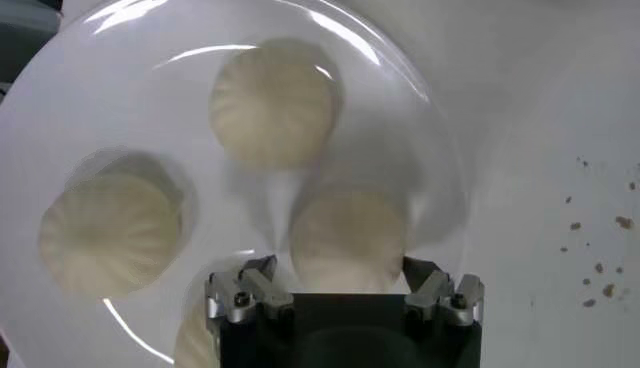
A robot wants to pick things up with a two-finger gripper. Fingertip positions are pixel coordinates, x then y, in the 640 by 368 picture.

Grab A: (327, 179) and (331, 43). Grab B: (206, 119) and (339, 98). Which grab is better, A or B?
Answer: B

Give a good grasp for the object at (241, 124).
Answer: [[272, 177], [274, 39]]

